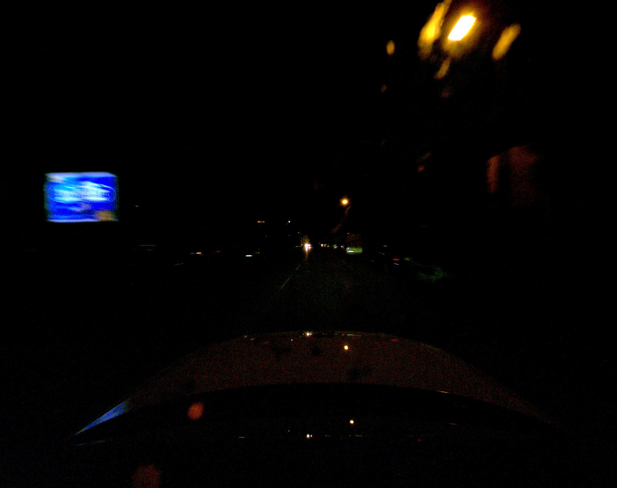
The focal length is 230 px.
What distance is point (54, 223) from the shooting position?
12.0m

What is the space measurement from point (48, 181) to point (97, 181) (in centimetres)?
256

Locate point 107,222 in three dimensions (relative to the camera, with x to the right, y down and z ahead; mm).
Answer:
(-10683, -1009, 11994)

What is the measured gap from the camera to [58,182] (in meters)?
12.2

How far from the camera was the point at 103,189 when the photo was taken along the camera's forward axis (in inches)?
478

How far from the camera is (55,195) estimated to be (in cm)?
1215

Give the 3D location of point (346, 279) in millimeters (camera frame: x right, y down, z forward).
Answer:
(1389, 1478, 9400)

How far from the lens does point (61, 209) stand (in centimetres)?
1221

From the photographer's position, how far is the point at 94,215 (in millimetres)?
12150

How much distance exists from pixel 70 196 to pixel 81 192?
0.66m

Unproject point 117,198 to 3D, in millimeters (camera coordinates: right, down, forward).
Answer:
(-10193, -2273, 12079)

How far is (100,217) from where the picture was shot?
12.1 metres

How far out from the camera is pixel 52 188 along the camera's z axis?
12.2 metres

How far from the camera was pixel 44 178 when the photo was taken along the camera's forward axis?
12.7 metres
